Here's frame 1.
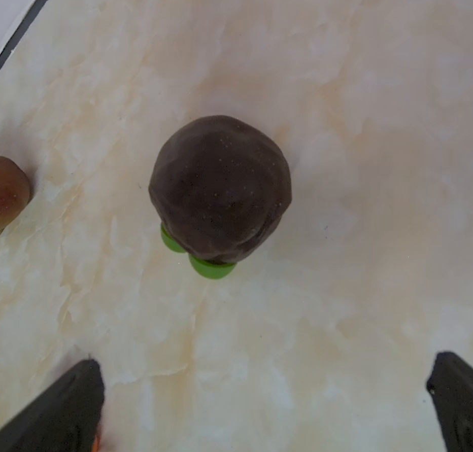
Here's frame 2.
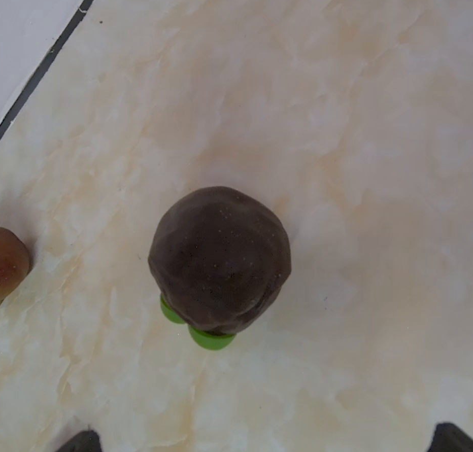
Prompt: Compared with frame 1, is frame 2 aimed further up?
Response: Yes

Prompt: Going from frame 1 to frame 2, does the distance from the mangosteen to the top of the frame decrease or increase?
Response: Increase

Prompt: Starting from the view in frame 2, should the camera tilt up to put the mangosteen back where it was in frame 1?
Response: No

